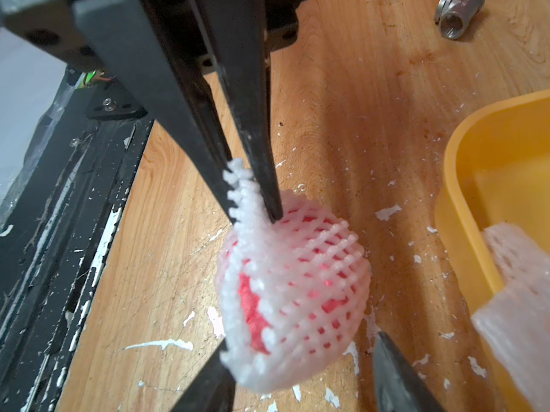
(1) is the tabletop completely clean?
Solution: no, there are white flecks and scraps scattered across it.
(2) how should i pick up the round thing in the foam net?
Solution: grip it gently but securely around its sides, since the loose netting could slip off if you only pull on that.
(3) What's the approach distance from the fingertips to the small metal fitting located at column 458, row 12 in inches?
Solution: 10.5 inches
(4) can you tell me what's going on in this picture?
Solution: black gripper-like prongs are at a round pinkish-red object wrapped in white foam netting over a wooden surface with white flecks, with a yellow container holding more white foam off to the right and a small metal piece near the top.
